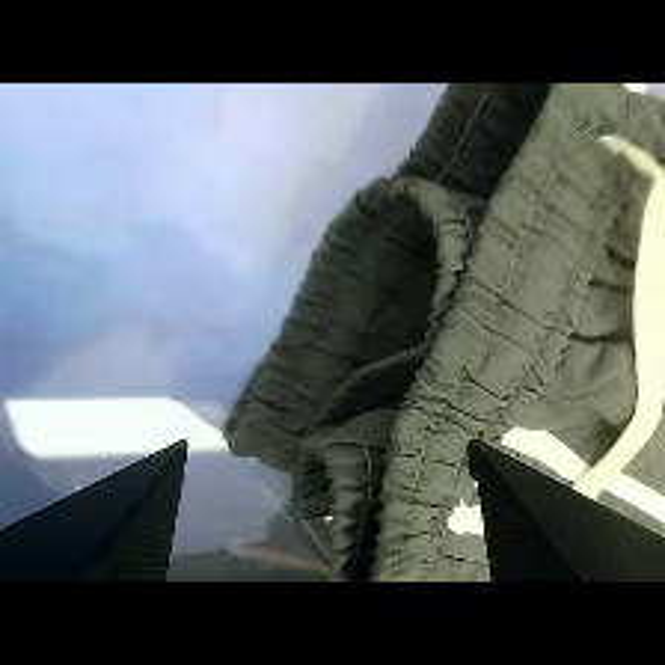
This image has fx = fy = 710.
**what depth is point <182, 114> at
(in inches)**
8.2

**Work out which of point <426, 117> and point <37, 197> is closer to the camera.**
point <37, 197>

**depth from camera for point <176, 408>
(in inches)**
9.2

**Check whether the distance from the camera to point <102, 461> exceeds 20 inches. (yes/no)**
No.

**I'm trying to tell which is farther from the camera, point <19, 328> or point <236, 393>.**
point <236, 393>

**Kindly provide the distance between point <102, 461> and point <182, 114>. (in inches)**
4.3

